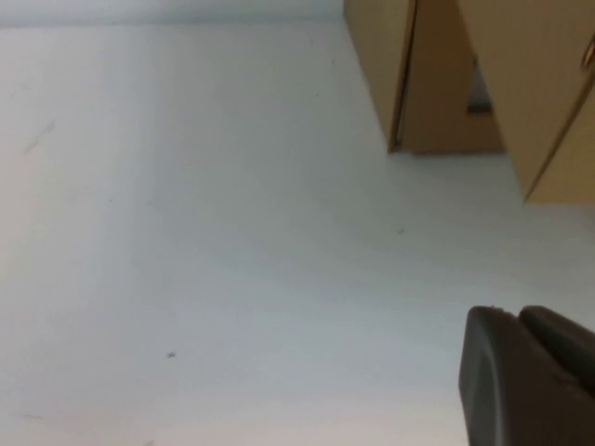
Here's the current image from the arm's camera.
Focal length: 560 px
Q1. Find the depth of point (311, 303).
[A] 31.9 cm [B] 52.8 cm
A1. [A] 31.9 cm

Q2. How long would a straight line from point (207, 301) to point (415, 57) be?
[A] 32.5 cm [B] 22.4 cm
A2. [B] 22.4 cm

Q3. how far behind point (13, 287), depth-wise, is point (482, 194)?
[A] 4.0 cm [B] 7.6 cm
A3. [B] 7.6 cm

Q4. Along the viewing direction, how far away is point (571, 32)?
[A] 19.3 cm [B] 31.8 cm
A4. [A] 19.3 cm

